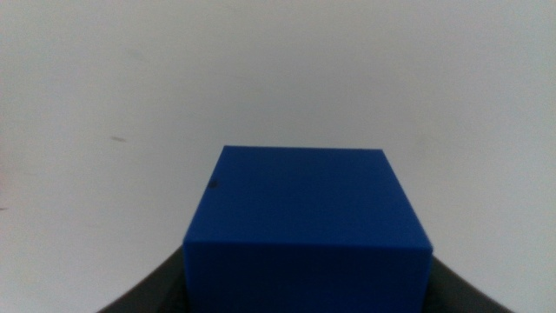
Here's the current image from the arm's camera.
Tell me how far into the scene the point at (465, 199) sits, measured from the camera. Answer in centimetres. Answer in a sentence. Relative to the camera, the point at (465, 199) sits at a depth of 28.5 centimetres.
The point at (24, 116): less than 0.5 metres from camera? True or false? true
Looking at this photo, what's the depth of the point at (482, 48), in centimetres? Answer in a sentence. The depth of the point at (482, 48) is 27.1 centimetres.
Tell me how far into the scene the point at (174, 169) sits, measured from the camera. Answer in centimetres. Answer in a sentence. The point at (174, 169) sits 28.6 centimetres from the camera.
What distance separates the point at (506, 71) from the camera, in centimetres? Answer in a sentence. The distance from the camera to the point at (506, 71) is 27.3 centimetres.
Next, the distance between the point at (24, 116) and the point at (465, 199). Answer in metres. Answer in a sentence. The 3D distance between the point at (24, 116) and the point at (465, 199) comes to 0.322 metres.
